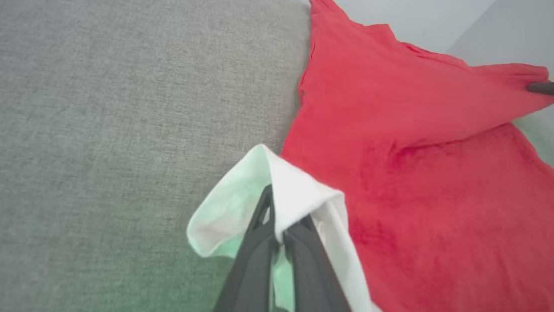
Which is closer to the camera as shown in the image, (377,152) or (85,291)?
(85,291)

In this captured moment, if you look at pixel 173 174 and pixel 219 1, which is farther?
pixel 219 1

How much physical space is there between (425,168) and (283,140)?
12.1 centimetres

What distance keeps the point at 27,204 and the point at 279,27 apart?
21.5 centimetres

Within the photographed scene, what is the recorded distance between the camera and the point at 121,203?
0.12 m

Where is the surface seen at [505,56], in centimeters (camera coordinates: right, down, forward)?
(64.9, -28.2, 64.2)

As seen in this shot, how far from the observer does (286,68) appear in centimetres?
19.3

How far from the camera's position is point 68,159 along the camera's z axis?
0.12 metres

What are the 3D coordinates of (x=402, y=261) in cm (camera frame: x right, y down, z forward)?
(7.5, 6.3, 14.3)

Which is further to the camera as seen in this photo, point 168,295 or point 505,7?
point 505,7

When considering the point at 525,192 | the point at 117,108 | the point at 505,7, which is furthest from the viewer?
the point at 505,7

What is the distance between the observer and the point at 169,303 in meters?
0.10

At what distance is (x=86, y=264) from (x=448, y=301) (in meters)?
0.19

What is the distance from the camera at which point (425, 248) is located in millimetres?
150

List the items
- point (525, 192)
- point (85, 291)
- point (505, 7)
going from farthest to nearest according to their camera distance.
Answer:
point (505, 7)
point (525, 192)
point (85, 291)

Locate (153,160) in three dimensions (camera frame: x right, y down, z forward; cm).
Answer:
(-6.3, 0.2, 12.9)

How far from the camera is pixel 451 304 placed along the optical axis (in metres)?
0.14

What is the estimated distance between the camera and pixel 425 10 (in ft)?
1.76

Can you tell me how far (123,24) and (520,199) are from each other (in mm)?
358

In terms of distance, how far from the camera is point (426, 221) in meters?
0.16

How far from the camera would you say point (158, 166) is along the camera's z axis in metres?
0.13

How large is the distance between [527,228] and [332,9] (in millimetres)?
282

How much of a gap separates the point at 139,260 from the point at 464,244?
0.20 meters
